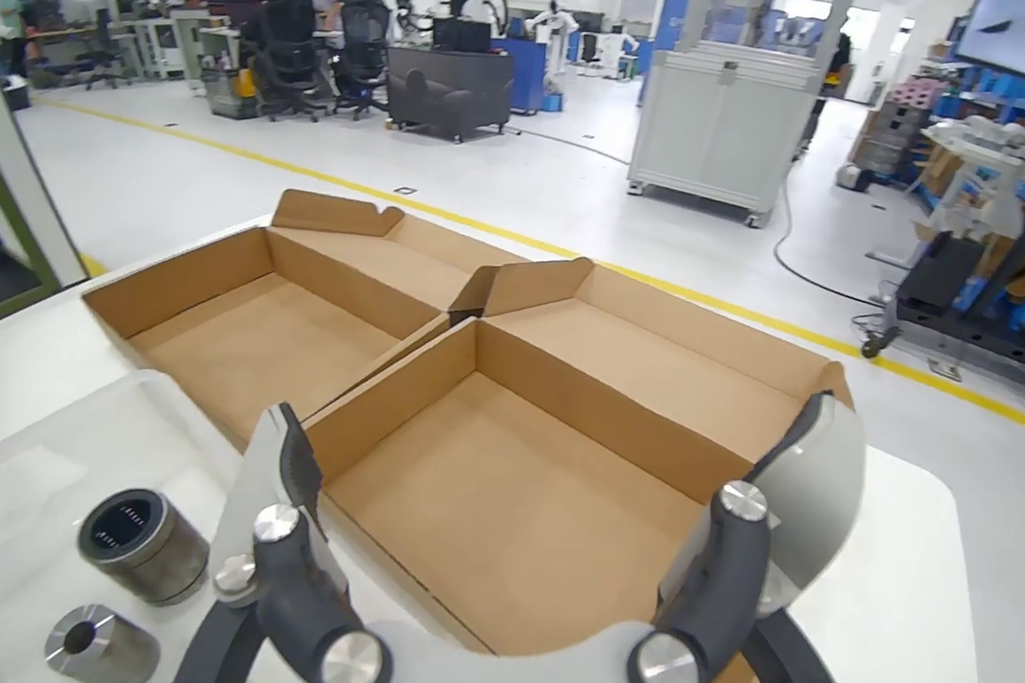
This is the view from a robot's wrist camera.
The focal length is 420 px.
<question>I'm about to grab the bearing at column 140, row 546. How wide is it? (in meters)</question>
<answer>0.052</answer>
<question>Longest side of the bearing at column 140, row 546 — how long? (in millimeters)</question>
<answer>81</answer>
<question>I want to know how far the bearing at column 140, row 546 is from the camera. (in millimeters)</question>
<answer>234</answer>
